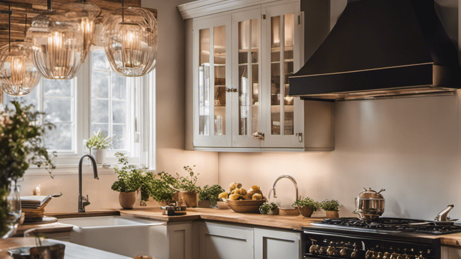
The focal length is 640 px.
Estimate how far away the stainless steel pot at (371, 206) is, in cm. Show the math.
Edge pixels: (354, 203), (384, 203)
Actual size ≈ 20.2 cm
Size in the image = 384 − 354 = 30 px
Depth = focal length × actual size / size in the image = 640 × 20.2 / 30 = 430.9 cm
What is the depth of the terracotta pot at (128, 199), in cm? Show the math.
Edge pixels: (118, 199), (136, 199)
Actual size ≈ 14.5 cm
Size in the image = 136 − 118 = 18 px
Depth = focal length × actual size / size in the image = 640 × 14.5 / 18 = 515.6 cm
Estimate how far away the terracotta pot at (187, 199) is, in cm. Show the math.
Edge pixels: (178, 199), (197, 199)
Actual size ≈ 16.8 cm
Size in the image = 197 − 178 = 19 px
Depth = focal length × actual size / size in the image = 640 × 16.8 / 19 = 565.9 cm
